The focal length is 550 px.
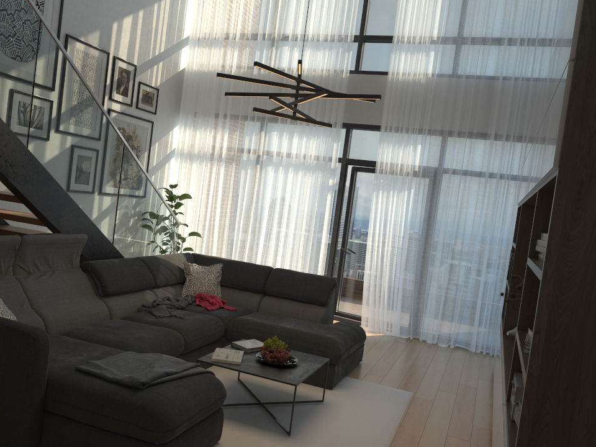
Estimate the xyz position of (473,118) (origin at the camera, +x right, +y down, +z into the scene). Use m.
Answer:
(2.01, -1.20, 6.33)

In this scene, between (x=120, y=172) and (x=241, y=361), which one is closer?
(x=241, y=361)

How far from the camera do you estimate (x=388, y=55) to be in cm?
686

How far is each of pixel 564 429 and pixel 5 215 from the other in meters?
4.24

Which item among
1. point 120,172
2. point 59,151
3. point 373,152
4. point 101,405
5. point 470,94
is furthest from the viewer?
point 373,152

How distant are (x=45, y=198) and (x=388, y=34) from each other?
15.2ft

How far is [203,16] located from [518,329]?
19.9 ft

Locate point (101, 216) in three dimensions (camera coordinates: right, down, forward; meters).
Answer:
(-1.68, -0.06, 4.69)

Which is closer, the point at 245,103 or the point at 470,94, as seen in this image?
the point at 470,94

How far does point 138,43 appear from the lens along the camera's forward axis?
21.7ft

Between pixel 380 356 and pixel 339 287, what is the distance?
69.4 inches

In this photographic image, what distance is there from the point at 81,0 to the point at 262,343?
4088 millimetres

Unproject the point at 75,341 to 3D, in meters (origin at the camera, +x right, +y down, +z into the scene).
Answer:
(-1.39, 0.73, 3.41)

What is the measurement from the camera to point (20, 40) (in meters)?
3.69

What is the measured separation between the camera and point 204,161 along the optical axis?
24.3 feet

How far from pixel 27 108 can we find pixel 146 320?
5.73 ft

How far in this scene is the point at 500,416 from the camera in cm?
301

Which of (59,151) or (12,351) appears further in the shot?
(59,151)

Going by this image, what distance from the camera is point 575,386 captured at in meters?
1.96

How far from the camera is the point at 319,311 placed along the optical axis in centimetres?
506

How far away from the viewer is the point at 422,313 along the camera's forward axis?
6397 mm

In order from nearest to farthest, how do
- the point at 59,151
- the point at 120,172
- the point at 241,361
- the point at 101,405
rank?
the point at 101,405 < the point at 241,361 < the point at 59,151 < the point at 120,172

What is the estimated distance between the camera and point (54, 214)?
4131 mm
